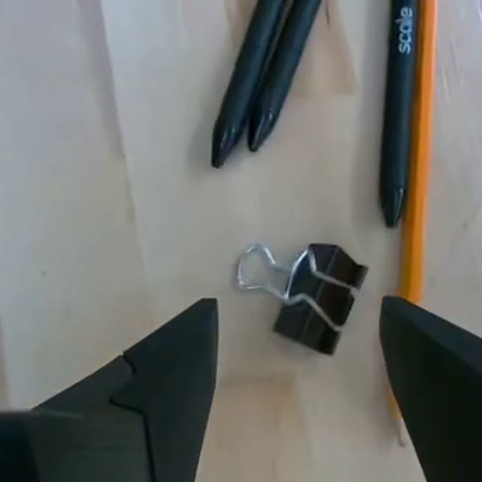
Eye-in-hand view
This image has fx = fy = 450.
Facing the camera, which way do I nudge the small black binder clip located at (313, 298) so it gets nearer the orange pencil located at (419, 165), my right or left?
Options: right | left

left

A person stands across from the camera looking straight at it. To that person, is the small black binder clip located at (313, 298) on the right or left side of the orange pencil located at (419, 165)?
Options: right | left

right

